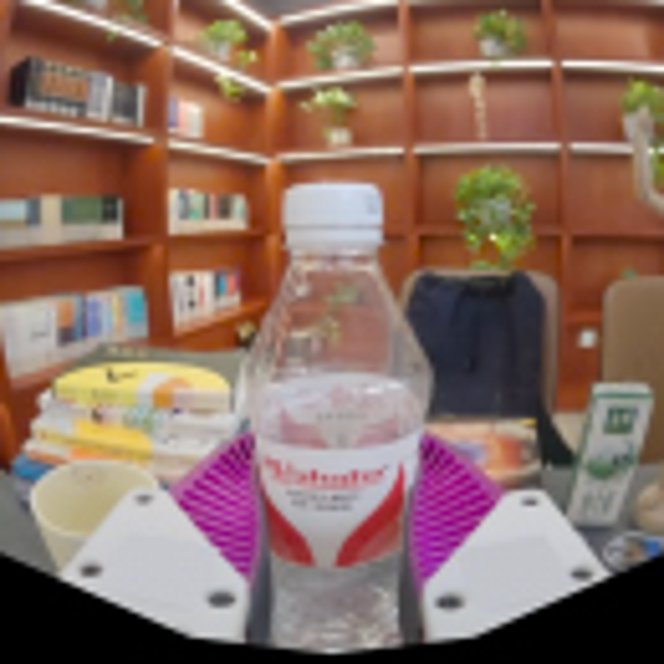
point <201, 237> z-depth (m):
2.06
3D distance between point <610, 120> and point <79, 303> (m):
2.56
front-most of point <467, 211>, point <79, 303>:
point <79, 303>
